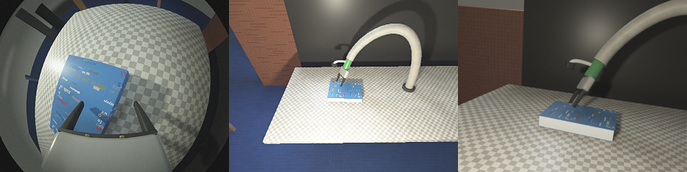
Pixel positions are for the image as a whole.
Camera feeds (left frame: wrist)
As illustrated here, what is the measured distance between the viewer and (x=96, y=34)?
0.198m

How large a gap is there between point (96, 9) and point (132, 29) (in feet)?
0.839

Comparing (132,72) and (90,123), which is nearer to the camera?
(90,123)

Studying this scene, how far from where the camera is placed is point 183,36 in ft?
0.429

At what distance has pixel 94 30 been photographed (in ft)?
0.673

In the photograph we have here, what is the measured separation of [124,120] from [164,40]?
0.709 feet

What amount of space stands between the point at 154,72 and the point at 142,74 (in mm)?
28

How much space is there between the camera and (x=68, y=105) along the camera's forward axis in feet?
0.482

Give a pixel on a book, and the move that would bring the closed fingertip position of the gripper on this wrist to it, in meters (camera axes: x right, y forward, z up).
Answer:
(90, 90), offset (-0.033, 0.007, 0.023)

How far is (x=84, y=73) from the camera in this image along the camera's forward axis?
5.73 inches

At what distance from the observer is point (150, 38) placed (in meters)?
0.156

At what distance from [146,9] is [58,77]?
407mm

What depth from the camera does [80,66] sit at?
151 mm

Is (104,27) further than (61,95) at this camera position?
Yes

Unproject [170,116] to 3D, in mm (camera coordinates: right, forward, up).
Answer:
(117, 125, -65)

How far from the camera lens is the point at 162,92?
0.137m

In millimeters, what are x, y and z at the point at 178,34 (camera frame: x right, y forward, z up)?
(188, 136, 152)
